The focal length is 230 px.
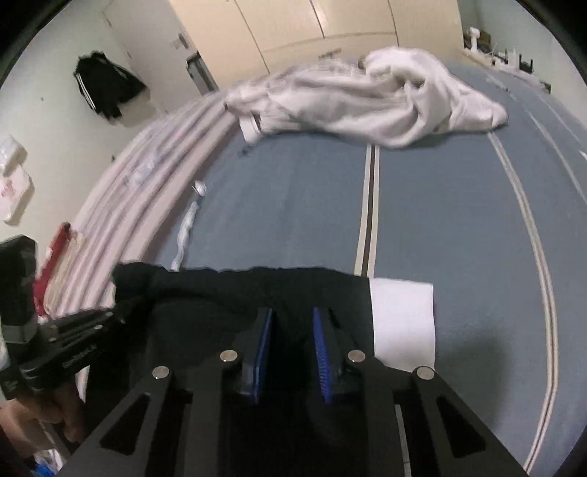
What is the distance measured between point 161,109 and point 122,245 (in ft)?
9.110

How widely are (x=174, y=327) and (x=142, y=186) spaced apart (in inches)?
16.22

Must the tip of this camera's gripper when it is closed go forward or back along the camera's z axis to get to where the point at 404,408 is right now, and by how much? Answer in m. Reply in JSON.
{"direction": "back", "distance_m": 0.072}

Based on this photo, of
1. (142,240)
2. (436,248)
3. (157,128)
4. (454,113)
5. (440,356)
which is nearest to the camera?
(440,356)

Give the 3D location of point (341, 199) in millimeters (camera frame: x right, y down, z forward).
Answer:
(43, -51, 206)

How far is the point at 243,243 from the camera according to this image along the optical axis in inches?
8.48

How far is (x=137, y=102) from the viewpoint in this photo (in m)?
1.693

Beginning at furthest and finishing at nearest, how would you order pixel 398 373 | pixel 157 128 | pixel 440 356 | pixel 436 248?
1. pixel 157 128
2. pixel 436 248
3. pixel 440 356
4. pixel 398 373

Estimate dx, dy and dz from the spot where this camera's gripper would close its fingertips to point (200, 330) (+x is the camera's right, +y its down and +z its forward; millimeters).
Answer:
(-66, 17, 12)

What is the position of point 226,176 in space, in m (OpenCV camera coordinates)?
(-0.094, -0.106, 0.292)

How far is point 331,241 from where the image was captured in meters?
0.186

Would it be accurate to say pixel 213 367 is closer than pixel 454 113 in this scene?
Yes

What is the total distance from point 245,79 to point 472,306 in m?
1.648

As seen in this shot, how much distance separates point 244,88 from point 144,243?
30.5 cm

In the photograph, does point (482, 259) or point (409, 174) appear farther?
point (409, 174)

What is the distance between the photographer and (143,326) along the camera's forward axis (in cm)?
15.2

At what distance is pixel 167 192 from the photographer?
13.18 inches

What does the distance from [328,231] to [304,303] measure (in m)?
0.081

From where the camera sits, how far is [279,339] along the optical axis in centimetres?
12.0

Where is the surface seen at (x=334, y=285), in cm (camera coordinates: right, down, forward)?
(2.4, 2.0, 13.6)

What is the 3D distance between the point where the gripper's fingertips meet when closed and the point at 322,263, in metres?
0.061

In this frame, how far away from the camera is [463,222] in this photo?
0.153 meters

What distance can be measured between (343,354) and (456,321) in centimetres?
10.1

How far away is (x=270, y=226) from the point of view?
0.710ft

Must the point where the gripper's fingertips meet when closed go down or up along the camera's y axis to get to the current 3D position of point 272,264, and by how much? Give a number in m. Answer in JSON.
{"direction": "up", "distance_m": 0.027}

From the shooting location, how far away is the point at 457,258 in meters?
0.141

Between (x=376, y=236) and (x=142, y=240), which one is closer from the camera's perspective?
(x=376, y=236)
